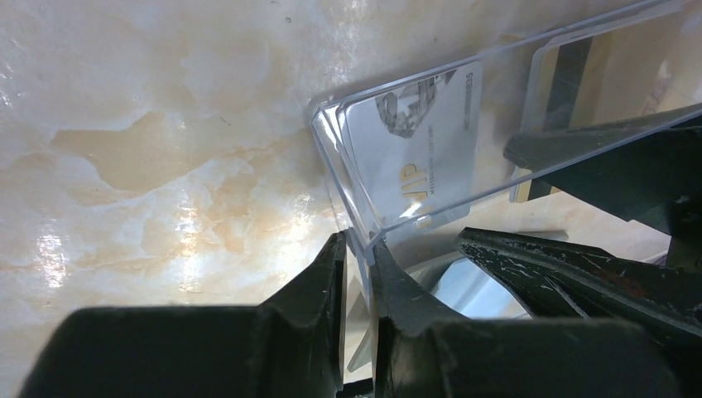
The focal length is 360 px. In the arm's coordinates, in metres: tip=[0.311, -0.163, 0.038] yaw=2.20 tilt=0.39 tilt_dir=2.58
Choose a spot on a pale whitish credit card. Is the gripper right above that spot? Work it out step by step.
Pale whitish credit card: at (408, 128)
Going straight down, the gripper lands at: (338, 209)
Gap right in the image: about 0.030 m
Gap up in the image: about 0.039 m
Image right, in the arm's axes = (cos(yaw), sin(yaw)) = (cos(2.20), sin(2.20)) = (-0.589, 0.808)
Image up, in the arm's axes = (-sin(yaw), cos(yaw)) = (-0.808, -0.589)
Move = gap right * image right + gap up * image up = 0.030 * (-0.589, 0.808) + 0.039 * (-0.808, -0.589) = (-0.049, 0.001) m
Target = tip + move = (0.311, -0.163) + (-0.049, 0.001) = (0.262, -0.162) m
Distance to move = sqrt((-0.049)^2 + 0.001^2) = 0.049 m
Lined up (within 0.02 m)? 0.049 >= 0.02, so no
